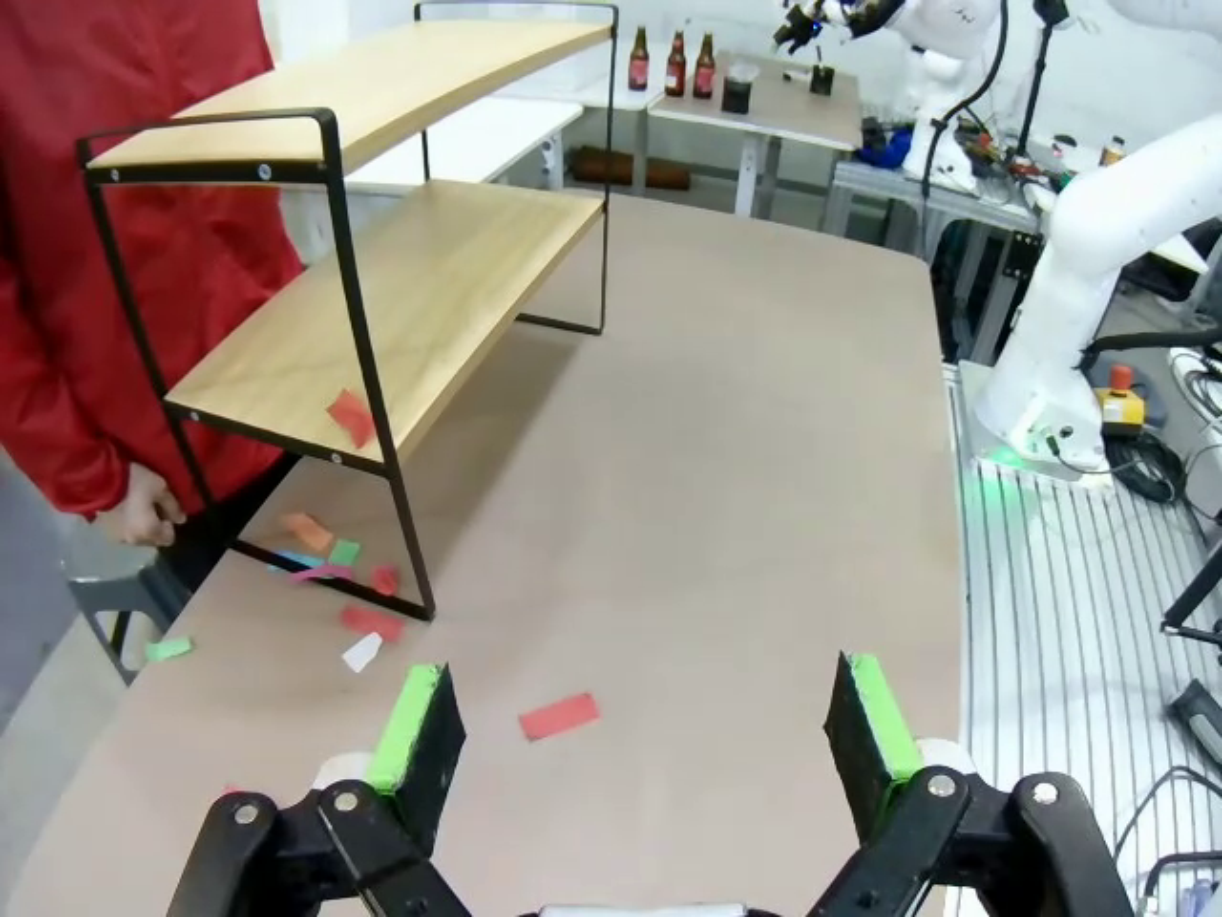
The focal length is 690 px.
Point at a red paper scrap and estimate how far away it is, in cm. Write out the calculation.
Position in the image: (562, 715)
Edge pixels: (521, 731), (597, 704)
Apparent span = √((597 - 521)² + (731 - 704)²) = 81 px
True span ≈ 5.4 cm
Distance = focal length × true span / apparent span = 690 × 5.4 / 81 = 46.0 cm
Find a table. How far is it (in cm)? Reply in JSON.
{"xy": [724, 574], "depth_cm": 53.7}
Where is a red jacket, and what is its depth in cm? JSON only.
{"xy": [136, 249], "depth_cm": 51.1}
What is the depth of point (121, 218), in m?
0.48
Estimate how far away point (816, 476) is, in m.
0.62
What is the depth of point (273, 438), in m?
0.40
